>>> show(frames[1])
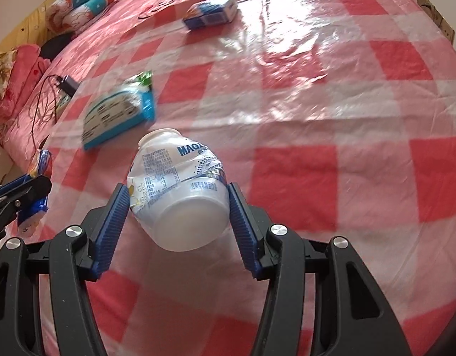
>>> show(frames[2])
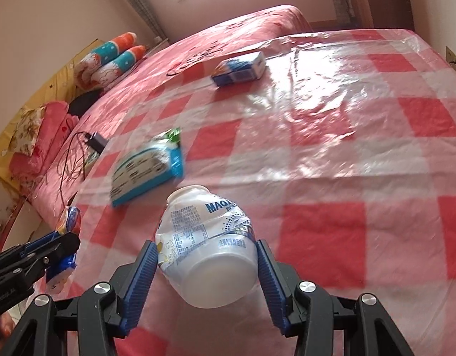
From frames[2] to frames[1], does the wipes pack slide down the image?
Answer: no
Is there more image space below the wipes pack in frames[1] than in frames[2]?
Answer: yes
